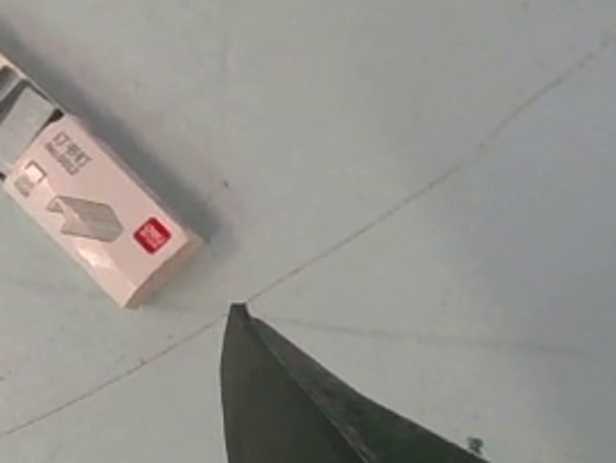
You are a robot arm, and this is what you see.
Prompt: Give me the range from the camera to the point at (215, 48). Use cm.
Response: 30.0 cm

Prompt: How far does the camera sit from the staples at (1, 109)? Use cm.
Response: 29.0 cm

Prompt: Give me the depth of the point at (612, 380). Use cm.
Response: 28.4 cm

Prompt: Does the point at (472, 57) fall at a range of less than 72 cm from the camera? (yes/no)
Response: Yes

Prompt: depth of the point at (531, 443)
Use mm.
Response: 284 mm

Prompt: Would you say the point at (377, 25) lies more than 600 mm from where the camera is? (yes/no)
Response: No

